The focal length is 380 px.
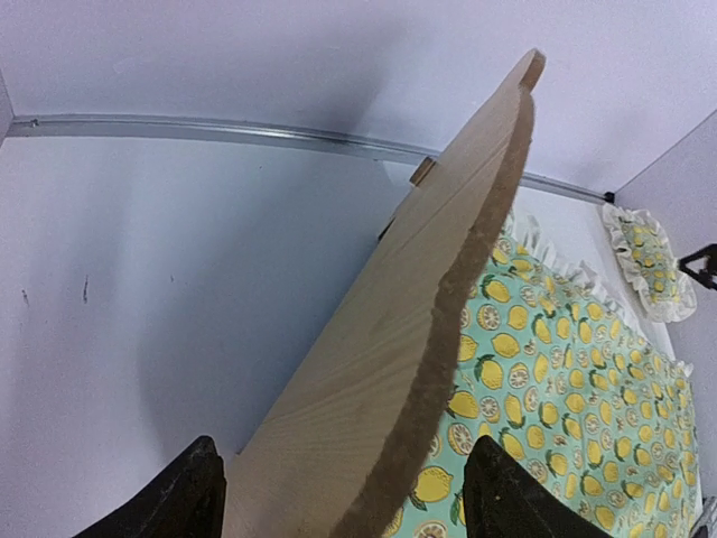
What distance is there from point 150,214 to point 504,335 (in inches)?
13.05

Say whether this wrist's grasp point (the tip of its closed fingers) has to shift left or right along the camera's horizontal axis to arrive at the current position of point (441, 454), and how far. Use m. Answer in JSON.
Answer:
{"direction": "right", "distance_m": 0.051}

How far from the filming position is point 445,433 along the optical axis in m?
0.196

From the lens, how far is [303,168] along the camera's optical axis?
430 mm

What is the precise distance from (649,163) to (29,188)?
1086 millimetres

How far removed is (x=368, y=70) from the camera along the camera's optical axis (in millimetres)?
416

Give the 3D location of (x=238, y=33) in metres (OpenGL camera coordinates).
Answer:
(-0.116, 0.241, -0.340)

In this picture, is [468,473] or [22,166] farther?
[22,166]

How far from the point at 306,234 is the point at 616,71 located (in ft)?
1.720

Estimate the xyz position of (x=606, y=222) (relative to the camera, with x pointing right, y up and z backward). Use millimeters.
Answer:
(512, 81, -641)

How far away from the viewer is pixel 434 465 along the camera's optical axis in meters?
0.179

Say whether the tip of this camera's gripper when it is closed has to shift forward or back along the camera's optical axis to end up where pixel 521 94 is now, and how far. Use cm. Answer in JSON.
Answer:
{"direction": "forward", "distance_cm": 6.3}

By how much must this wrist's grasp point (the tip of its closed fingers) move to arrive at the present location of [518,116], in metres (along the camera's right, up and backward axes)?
(0.070, 0.113, -0.046)

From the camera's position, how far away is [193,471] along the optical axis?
0.076m

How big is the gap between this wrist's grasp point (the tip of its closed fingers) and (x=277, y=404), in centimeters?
20.0

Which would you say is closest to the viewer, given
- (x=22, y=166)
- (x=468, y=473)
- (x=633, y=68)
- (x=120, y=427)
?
(x=468, y=473)

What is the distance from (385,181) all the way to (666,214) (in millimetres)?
674

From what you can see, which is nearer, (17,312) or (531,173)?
(17,312)

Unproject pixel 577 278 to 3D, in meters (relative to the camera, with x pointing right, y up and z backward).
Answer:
(0.245, -0.016, -0.361)

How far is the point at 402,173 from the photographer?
1.594 ft

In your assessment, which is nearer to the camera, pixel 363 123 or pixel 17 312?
pixel 17 312

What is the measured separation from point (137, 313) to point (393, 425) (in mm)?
295

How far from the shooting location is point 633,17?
344 millimetres

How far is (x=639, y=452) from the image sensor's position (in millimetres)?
260

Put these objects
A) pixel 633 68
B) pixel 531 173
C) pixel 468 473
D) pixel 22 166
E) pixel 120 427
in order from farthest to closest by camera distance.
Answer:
1. pixel 531 173
2. pixel 633 68
3. pixel 22 166
4. pixel 120 427
5. pixel 468 473

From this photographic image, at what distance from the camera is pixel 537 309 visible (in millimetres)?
290

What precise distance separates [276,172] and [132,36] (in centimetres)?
22.5
